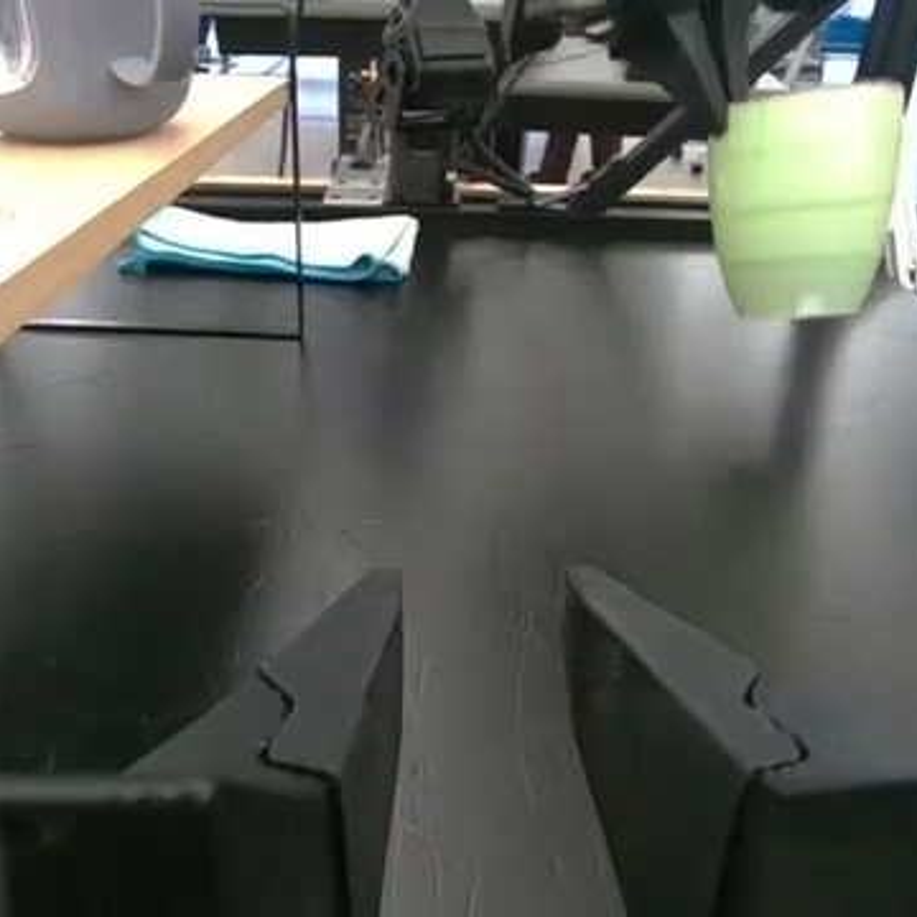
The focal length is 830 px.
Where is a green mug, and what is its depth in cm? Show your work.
Location: (806, 151)
Edge pixels: (806, 92), (806, 317)
Size in the image = 317 − 92 = 225 px
Real size ≈ 10.5 cm
Depth = focal length × real size ÷ size in the image = 830 × 10.5 ÷ 225 = 38.7 cm
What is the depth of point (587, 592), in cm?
9.8
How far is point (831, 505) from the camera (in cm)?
38.0
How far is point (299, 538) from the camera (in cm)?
35.3
